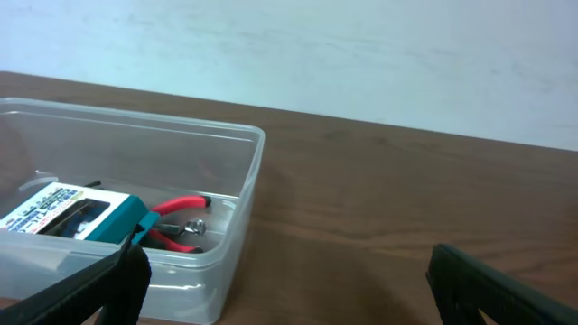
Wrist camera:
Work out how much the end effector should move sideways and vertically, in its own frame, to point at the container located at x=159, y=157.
It's 15.3 cm left and 6.9 cm down in the gripper's frame.
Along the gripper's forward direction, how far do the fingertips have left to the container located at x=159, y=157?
It's 24.5 cm.
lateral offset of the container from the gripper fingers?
It's 15.3 cm left.
